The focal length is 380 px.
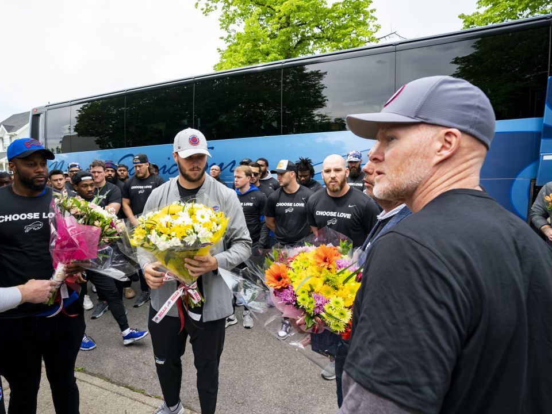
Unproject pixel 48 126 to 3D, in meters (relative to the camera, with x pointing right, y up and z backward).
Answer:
(-8.16, 2.90, -12.86)

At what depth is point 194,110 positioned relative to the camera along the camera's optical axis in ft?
33.0

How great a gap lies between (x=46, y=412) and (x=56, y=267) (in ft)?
5.27

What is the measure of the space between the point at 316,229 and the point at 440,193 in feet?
12.6

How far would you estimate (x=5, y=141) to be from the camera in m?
45.8

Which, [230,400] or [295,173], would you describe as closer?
[230,400]

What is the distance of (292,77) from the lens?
351 inches

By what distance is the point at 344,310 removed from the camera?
6.32 feet

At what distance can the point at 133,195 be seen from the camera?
7.43m

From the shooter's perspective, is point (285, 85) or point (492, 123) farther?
point (285, 85)

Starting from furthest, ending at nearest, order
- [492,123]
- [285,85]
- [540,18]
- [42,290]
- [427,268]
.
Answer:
[285,85] → [540,18] → [42,290] → [492,123] → [427,268]

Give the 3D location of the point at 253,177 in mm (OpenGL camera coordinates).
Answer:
(-449, 576, -7301)

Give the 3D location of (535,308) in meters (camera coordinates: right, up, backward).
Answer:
(0.68, -0.27, -1.06)

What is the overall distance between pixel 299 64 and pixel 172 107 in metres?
3.82

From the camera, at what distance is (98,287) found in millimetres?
4838

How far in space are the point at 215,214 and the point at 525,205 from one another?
6.75m

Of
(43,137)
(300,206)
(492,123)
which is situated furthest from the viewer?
(43,137)

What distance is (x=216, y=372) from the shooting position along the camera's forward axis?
3049 mm

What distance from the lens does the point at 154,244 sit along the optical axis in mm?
2564

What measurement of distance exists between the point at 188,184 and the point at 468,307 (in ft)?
8.67

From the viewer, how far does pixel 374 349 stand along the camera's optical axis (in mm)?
980

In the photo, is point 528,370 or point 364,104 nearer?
point 528,370

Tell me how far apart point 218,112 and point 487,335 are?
9435 mm
